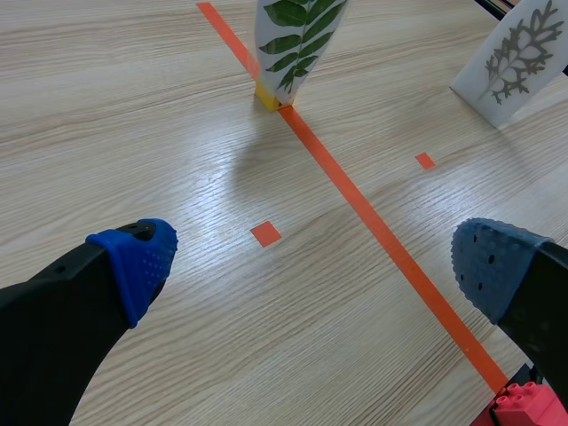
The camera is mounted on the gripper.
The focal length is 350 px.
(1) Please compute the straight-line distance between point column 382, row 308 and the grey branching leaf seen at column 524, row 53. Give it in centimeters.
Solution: 34.4 centimetres.
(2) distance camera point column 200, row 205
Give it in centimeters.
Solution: 30.3 centimetres.
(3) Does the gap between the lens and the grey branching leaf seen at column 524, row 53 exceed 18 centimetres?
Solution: Yep.
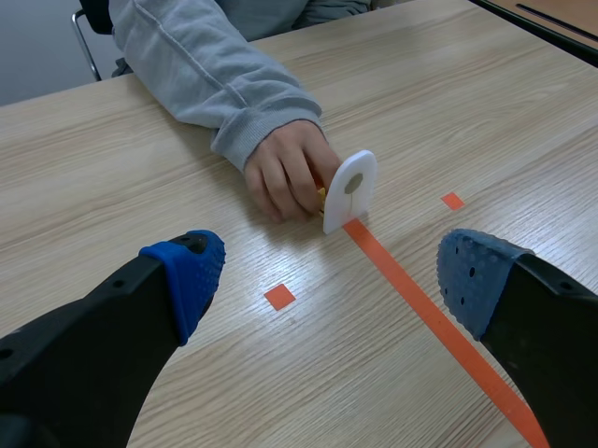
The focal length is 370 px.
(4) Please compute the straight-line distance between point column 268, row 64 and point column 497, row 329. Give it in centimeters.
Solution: 35.6 centimetres.
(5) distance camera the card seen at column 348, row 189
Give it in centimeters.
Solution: 32.2 centimetres.
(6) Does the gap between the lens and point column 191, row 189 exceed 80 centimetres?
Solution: Nope.
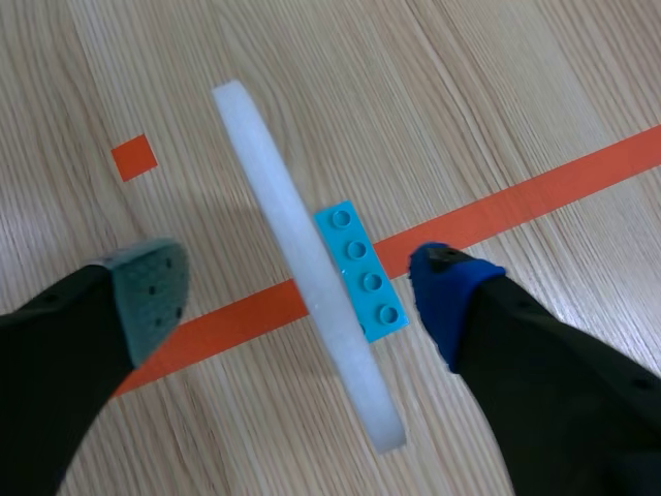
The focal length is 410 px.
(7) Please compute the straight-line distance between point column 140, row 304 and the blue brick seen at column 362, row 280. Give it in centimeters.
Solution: 11.2 centimetres.
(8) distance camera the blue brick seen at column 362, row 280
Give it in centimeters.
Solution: 19.9 centimetres.
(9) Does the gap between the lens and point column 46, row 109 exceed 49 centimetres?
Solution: Nope.
